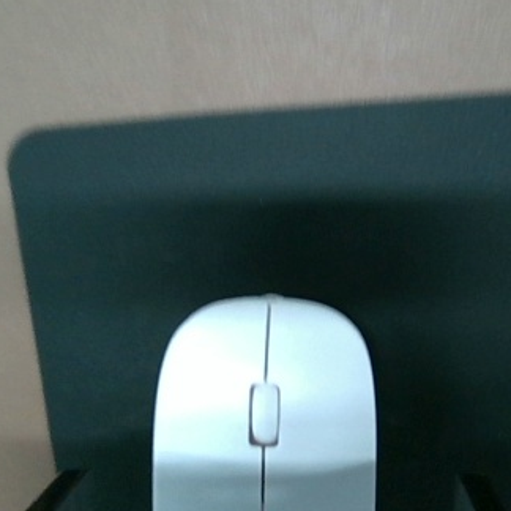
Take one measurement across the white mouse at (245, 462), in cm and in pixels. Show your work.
True size ≈ 5.6 cm
Edge pixels: (153, 462), (374, 462)
Size in the image = 374 - 153 = 221 px
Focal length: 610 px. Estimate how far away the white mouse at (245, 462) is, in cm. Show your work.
Distance = focal length * true size / size in the image = 610 * 5.6 / 221 = 15.5 cm
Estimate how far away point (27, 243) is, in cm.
16.9
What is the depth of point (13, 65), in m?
0.161
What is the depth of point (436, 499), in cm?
18.0
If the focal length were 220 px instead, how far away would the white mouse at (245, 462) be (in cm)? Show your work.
Distance = focal length * true size / size in the image = 220 * 5.6 / 221 = 5.6 cm
